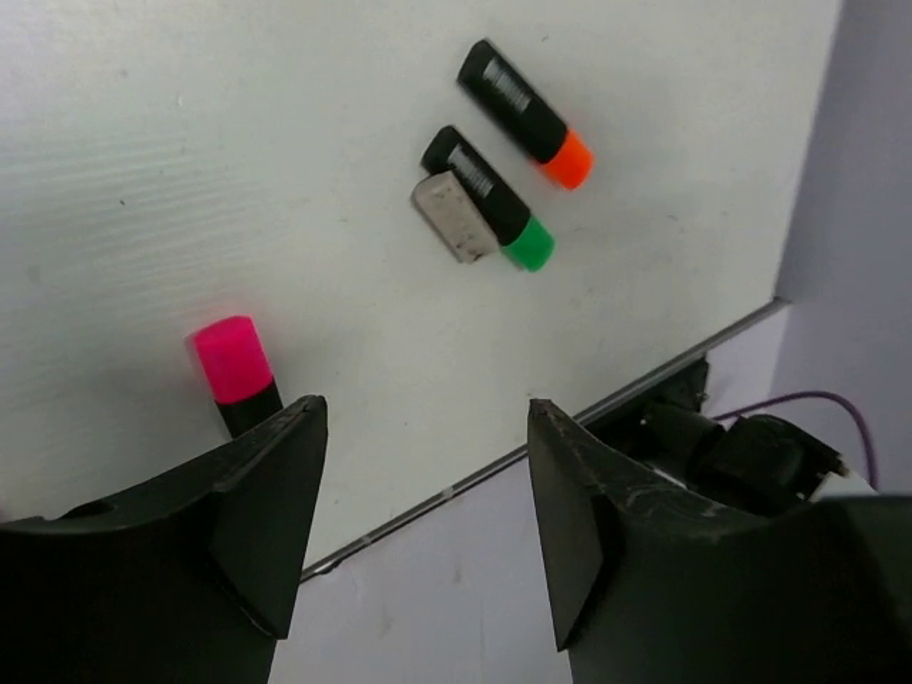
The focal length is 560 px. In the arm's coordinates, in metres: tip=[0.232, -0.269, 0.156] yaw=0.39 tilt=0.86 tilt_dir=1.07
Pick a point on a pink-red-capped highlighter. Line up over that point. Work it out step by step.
Pink-red-capped highlighter: pixel (230, 349)
Spot straight below the gripper: (226, 298)
Error right in the picture ≈ -0.006 m
Error up in the picture ≈ -0.018 m
Picture right, in the arm's axes = (cos(yaw), sin(yaw)) = (cos(0.39), sin(0.39)) = (0.925, 0.380)
Picture up, in the arm's axes = (-sin(yaw), cos(yaw)) = (-0.380, 0.925)
Move = error right * picture right + error up * picture up = -0.006 * (0.925, 0.380) + (-0.018) * (-0.380, 0.925) = (0.001, -0.019) m
Target = tip + move = (0.232, -0.269) + (0.001, -0.019) = (0.233, -0.288) m
Distance to move = sqrt(0.001^2 + (-0.019)^2) = 0.019 m
Lined up before moving (within 0.02 m)? 0.019 < 0.02, so yes
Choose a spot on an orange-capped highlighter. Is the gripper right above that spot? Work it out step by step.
Orange-capped highlighter: pixel (489, 77)
Spot straight below the gripper: (226, 298)
Error right in the picture ≈ 0.136 m
Error up in the picture ≈ 0.092 m
Picture right, in the arm's axes = (cos(yaw), sin(yaw)) = (cos(0.39), sin(0.39)) = (0.925, 0.380)
Picture up, in the arm's axes = (-sin(yaw), cos(yaw)) = (-0.380, 0.925)
Move = error right * picture right + error up * picture up = 0.136 * (0.925, 0.380) + 0.092 * (-0.380, 0.925) = (0.091, 0.137) m
Target = tip + move = (0.232, -0.269) + (0.091, 0.137) = (0.323, -0.132) m
Distance to move = sqrt(0.091^2 + 0.137^2) = 0.164 m
Lined up (within 0.02 m)? 0.164 >= 0.02, so no
